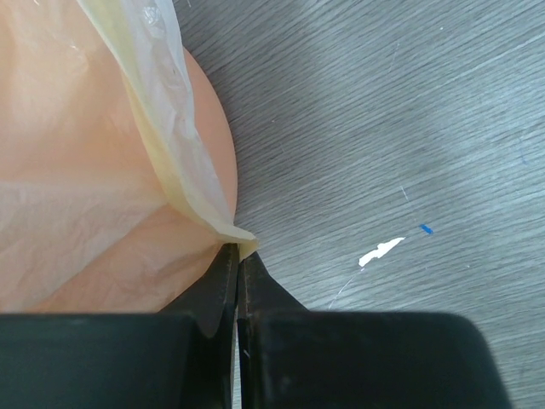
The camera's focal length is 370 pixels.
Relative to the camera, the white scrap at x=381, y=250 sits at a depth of 8.4 in.
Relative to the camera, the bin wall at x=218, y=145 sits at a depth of 8.2 in.
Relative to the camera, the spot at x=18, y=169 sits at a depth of 8.8 in.
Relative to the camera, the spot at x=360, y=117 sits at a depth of 7.9 in.
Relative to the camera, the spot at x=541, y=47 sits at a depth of 6.8 in.
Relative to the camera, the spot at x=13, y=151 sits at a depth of 8.8 in.
